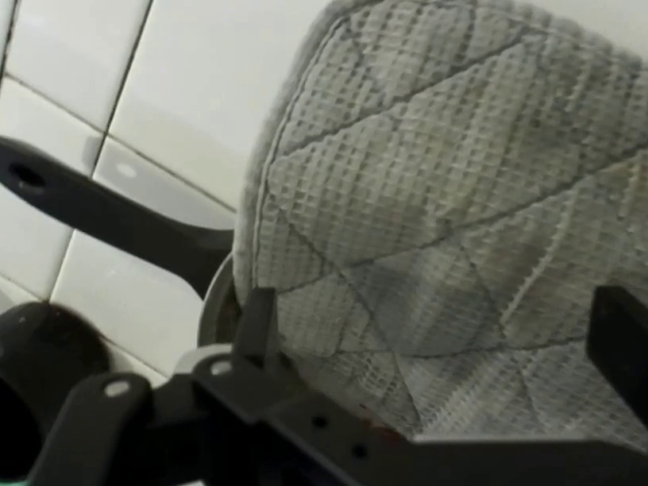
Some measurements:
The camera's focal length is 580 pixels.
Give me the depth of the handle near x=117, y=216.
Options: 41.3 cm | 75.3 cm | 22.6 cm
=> 22.6 cm
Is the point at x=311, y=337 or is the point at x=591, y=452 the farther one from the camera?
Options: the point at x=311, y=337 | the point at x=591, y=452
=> the point at x=311, y=337
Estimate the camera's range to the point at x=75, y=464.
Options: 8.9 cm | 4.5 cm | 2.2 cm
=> 8.9 cm
